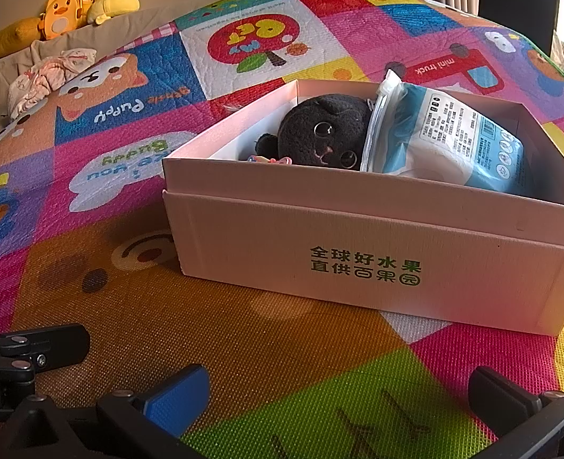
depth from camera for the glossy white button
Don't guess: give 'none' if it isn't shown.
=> none
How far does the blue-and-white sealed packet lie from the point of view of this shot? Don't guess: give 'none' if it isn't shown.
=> 191mm.
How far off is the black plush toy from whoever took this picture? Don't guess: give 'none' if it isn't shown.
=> 215mm.
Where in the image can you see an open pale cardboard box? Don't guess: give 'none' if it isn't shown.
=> 386,262
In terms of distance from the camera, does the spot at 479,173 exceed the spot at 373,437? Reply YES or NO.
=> YES.
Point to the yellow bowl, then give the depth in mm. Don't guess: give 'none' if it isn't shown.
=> none
